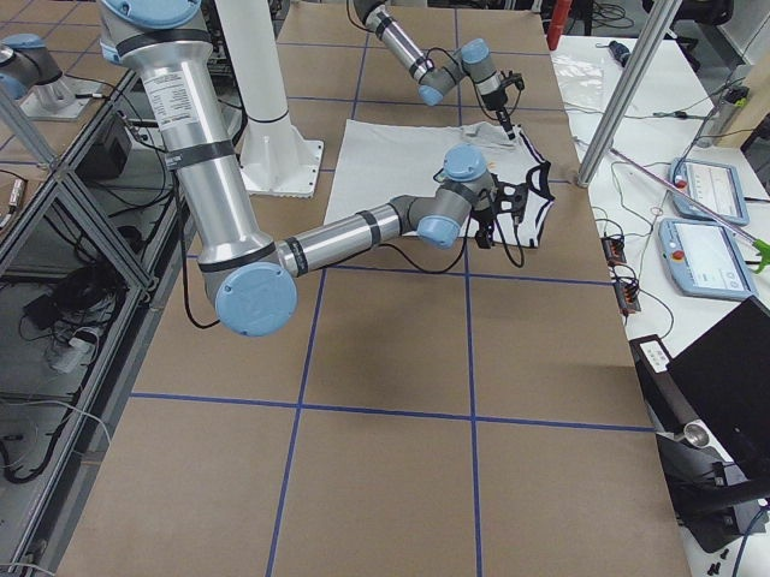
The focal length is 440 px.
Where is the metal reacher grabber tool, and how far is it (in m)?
(758, 247), 1.337 m
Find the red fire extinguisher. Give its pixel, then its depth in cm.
(557, 18), 203.0 cm
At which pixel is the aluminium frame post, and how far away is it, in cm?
(639, 72), 111.7 cm
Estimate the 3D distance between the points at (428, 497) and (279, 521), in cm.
30.4
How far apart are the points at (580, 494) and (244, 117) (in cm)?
129.2
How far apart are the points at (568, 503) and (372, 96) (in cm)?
149.4
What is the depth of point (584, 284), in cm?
122.2
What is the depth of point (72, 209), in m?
1.655
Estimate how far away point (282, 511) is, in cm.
89.9
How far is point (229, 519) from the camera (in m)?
0.890
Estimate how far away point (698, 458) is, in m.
1.017
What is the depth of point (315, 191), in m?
1.419
